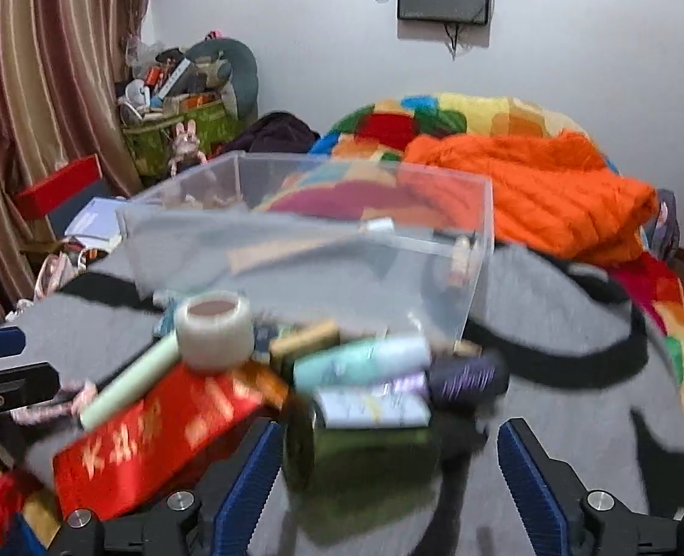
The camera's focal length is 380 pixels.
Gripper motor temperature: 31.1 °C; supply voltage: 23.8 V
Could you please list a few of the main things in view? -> Clear plastic bin, tape roll, red packet, blankets, curtain
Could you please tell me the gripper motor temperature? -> 31.1 °C
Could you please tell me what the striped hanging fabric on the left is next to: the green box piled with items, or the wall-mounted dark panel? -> The green box piled with items
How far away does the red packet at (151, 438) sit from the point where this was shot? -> 153 mm
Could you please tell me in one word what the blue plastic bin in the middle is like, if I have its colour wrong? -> Clear
